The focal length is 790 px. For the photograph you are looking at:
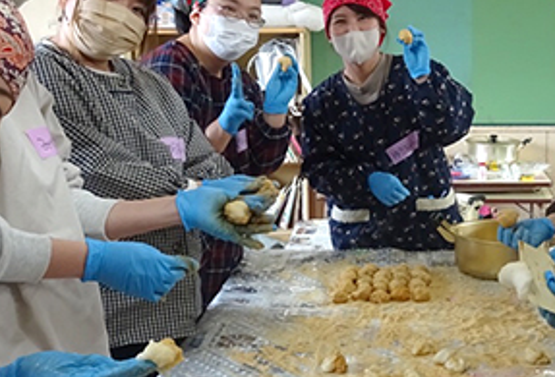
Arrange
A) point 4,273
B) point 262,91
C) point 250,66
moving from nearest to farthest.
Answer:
point 4,273
point 262,91
point 250,66

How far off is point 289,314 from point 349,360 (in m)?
0.35

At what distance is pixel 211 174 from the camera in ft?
8.33

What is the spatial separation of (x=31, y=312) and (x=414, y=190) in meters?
1.53

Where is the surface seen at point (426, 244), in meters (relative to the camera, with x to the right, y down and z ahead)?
(0.54, 0.20, 2.84)

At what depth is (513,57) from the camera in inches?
211

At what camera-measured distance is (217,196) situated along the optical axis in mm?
1985

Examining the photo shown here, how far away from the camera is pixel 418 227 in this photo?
2.83 m

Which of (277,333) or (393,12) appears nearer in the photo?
(277,333)

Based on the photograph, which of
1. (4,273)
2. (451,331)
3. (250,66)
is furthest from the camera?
(250,66)

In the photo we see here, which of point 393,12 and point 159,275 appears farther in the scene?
point 393,12

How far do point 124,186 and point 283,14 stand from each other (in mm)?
3256

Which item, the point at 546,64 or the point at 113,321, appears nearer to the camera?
the point at 113,321

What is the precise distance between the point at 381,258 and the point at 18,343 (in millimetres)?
1322

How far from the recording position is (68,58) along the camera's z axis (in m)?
2.12

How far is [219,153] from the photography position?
2.80 m

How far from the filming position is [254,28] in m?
2.85

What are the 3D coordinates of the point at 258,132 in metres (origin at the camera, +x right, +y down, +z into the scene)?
(-0.07, -0.21, 3.07)

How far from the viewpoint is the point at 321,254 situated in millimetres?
2748

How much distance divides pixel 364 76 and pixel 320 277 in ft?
2.61

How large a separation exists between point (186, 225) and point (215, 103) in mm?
1085

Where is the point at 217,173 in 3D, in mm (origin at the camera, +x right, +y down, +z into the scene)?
(-181, -47, 2555)

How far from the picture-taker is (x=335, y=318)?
2.09 metres
